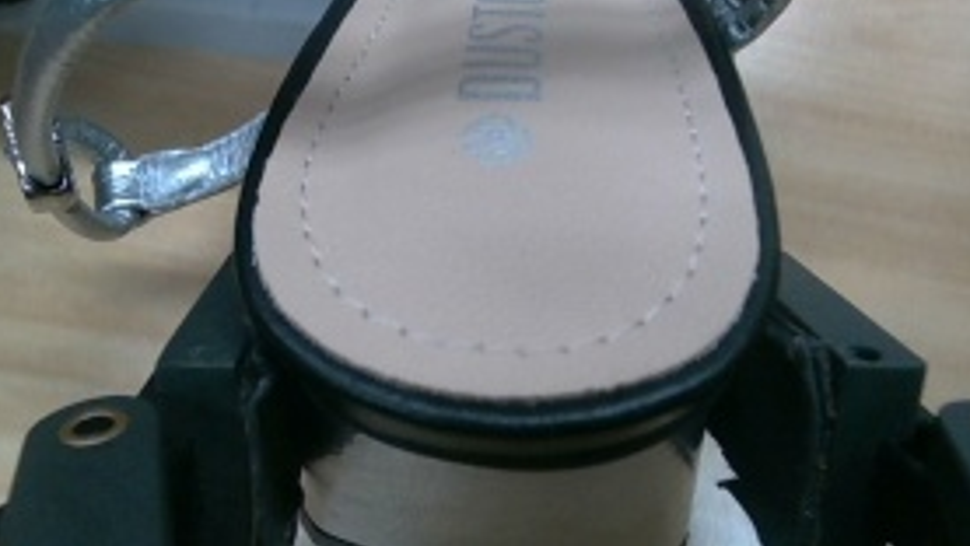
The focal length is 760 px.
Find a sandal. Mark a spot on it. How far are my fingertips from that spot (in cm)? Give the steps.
Where the fingertips would meet: at (496, 284), depth: about 11.2 cm
Sandal: at (506, 218), depth: about 7.6 cm
Ahead = object depth - fingertip depth = 7.6 - 11.2 = -3.6 cm
Right of the fingertips: about -0.2 cm
Down from the fingertips: about -0.9 cm
Total distance = sqrt(ahead^2 + right^2 + down^2) = sqrt((-3.6)^2 + (-0.2)^2 + (-0.9)^2) = 3.7 cm
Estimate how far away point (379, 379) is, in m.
0.07
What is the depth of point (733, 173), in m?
0.08
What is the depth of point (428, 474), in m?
0.07
